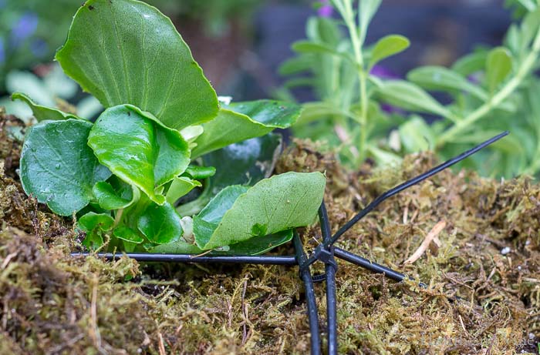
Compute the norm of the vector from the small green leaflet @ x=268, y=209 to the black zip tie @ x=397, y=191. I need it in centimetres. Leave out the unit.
5.1
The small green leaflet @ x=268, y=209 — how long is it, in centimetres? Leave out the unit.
4.9
